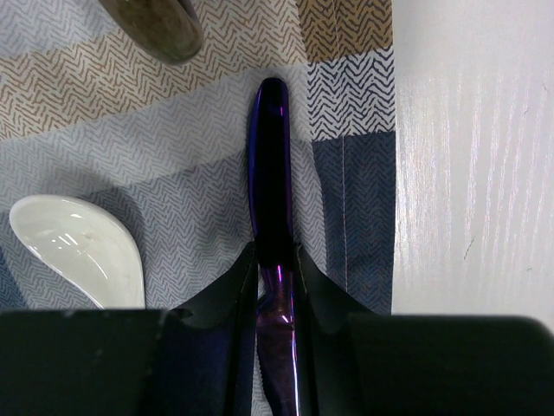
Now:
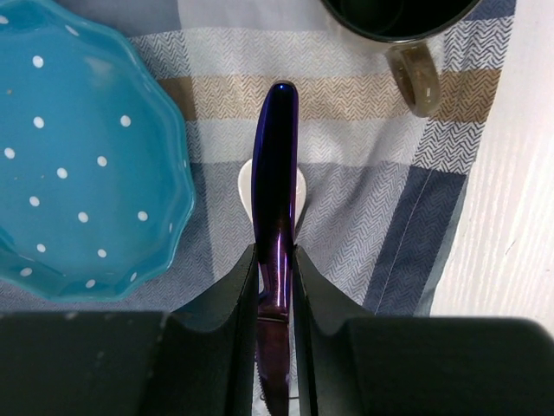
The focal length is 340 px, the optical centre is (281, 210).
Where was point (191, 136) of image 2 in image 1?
out of view
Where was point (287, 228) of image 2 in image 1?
moved
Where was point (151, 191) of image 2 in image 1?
out of view
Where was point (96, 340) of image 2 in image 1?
on the gripper
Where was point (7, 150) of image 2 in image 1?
out of view
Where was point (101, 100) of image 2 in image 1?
out of view
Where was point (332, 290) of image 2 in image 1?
on the gripper
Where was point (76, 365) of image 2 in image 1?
on the gripper
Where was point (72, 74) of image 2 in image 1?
out of view
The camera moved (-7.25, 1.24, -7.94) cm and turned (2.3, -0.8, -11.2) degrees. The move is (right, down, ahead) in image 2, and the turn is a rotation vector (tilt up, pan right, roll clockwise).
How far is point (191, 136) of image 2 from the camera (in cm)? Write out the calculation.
Match in image 1: out of view, so can't triangulate
Depth ~ 21.4 cm
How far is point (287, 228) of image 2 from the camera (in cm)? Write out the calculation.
Match in image 1: it moved, so can't triangulate
Depth ~ 13.9 cm
